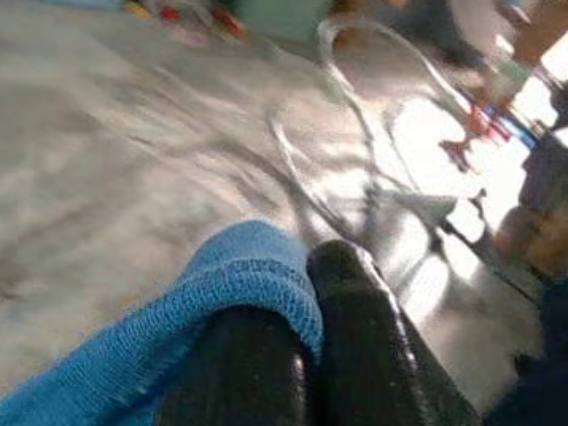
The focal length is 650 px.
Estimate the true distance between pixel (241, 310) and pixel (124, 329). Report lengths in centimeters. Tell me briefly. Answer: The 3D distance between pixel (241, 310) and pixel (124, 329) comes to 1.9 centimeters.
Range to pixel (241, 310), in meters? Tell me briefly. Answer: Pixel (241, 310) lies at roughly 0.068 meters from the camera.
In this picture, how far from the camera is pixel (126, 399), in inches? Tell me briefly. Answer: Seen from the camera, pixel (126, 399) lies at a depth of 3.2 inches.
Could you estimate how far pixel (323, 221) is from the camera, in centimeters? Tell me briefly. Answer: In this image, the depth of pixel (323, 221) is roughly 158.6 centimeters.
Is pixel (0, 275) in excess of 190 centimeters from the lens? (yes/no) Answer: No.
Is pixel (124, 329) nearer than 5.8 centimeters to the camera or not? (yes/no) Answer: No.
